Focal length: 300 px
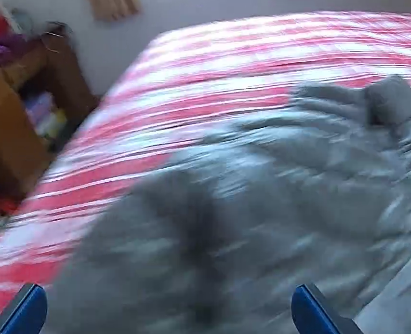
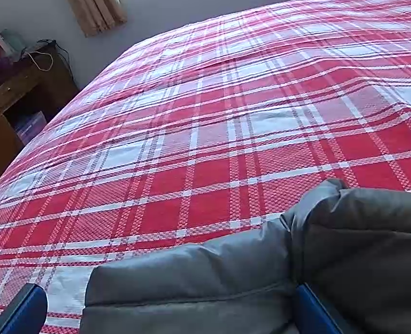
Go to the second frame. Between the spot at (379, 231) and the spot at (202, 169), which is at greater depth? The spot at (202, 169) sits farther back.
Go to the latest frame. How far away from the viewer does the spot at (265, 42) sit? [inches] The depth is 19.1 inches.
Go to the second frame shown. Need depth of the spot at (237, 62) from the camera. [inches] Around 17.2 inches.
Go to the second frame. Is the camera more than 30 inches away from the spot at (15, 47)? yes
